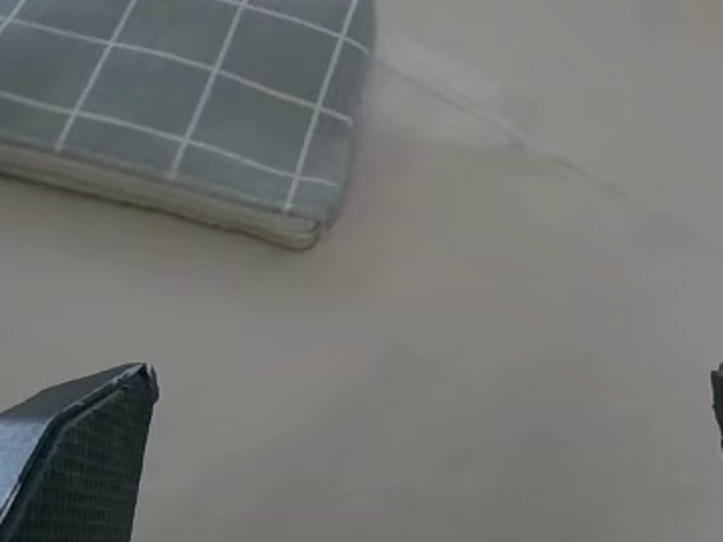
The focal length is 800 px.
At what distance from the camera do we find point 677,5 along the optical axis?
46.0cm

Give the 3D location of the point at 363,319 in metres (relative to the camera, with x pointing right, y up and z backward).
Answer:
(0.001, -0.016, -0.264)

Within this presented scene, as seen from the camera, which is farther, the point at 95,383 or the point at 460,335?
the point at 460,335

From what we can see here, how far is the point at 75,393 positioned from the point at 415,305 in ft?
0.631

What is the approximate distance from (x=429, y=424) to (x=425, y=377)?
0.020 metres

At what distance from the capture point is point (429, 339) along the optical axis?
260mm

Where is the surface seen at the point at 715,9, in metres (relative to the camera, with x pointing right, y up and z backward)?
(0.204, 0.150, -0.463)

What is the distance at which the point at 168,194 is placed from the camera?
0.924ft

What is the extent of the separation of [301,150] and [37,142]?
9.3cm

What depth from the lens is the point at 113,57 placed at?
1.001 feet

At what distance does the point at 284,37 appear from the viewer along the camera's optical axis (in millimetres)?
322

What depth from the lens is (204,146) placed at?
29.0 cm

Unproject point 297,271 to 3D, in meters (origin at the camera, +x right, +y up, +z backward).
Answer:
(-0.022, 0.000, -0.277)

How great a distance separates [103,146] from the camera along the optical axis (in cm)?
28.4

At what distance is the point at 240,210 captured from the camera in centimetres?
28.0

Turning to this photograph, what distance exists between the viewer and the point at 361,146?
0.332 metres

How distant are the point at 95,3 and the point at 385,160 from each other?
0.131 meters

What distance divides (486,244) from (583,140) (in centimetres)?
8.8

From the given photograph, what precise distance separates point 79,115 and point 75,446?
236 millimetres

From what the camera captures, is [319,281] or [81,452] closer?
[81,452]
